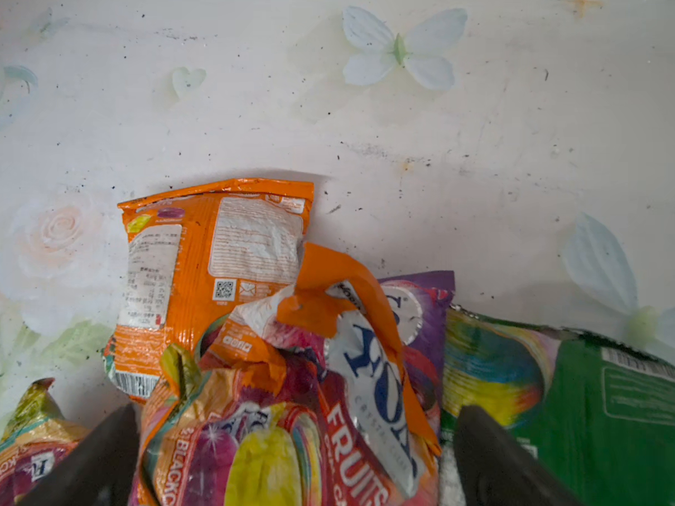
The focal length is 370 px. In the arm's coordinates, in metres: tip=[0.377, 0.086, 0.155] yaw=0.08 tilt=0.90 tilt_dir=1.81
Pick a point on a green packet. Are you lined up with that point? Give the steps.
Green packet: at (598, 406)
Spot straight below the gripper: (321, 415)
Gap right in the image ≈ 0.112 m
Gap up in the image ≈ 0.003 m
Image right, in the arm's axes = (cos(yaw), sin(yaw)) = (cos(0.08), sin(0.08)) = (0.997, 0.080)
Image up, in the arm's axes = (-sin(yaw), cos(yaw)) = (-0.080, 0.997)
Move = gap right · image right + gap up · image up = 0.112 · (0.997, 0.080) + 0.003 · (-0.080, 0.997) = (0.111, 0.012) m
New position = tip + move = (0.377, 0.086) + (0.111, 0.012) = (0.488, 0.098) m
Length of the move = √(0.111² + 0.012²) = 0.112 m
Lined up (within 0.02 m)? 0.112 ≥ 0.02, so no
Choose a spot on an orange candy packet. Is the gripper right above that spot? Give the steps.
Orange candy packet: at (215, 239)
Spot straight below the gripper: (321, 415)
Gap right in the image ≈ -0.064 m
Gap up in the image ≈ 0.085 m
Image right, in the arm's axes = (cos(yaw), sin(yaw)) = (cos(0.08), sin(0.08)) = (0.997, 0.080)
Image up, in the arm's axes = (-sin(yaw), cos(yaw)) = (-0.080, 0.997)
Move = gap right · image right + gap up · image up = -0.064 · (0.997, 0.080) + 0.085 · (-0.080, 0.997) = (-0.071, 0.080) m
New position = tip + move = (0.377, 0.086) + (-0.071, 0.080) = (0.306, 0.166) m
Length of the move = √((-0.071)² + 0.080²) = 0.107 m
Lined up (within 0.02 m)? 0.107 ≥ 0.02, so no
